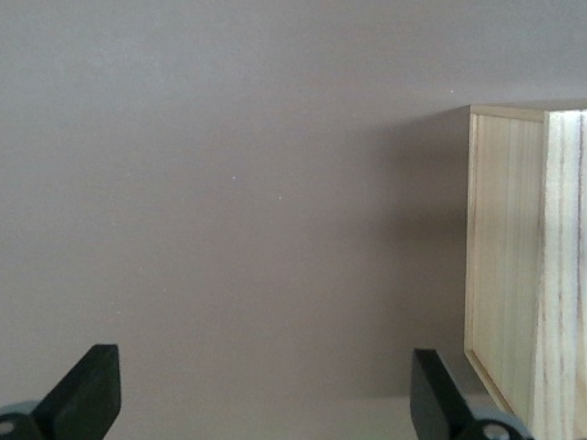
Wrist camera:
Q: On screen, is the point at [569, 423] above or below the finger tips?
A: below
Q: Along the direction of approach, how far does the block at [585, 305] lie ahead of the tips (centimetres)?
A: about 29.3cm
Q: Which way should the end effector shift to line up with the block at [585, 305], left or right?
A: right
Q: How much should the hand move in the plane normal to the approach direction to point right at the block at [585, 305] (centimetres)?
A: 27.9cm right and 7.2cm down
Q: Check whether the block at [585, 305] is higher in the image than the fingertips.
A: yes
